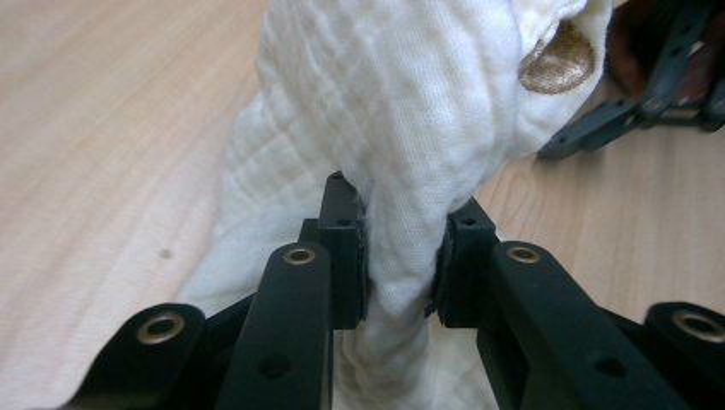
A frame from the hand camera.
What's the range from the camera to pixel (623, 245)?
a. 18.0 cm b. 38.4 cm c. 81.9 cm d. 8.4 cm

a.

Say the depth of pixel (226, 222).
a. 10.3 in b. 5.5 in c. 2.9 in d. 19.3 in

b.

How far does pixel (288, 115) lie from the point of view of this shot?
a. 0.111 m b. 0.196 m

a.

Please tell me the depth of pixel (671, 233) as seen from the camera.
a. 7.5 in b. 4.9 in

a.

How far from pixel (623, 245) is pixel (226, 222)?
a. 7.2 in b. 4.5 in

a.

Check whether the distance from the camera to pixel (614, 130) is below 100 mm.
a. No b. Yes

a.

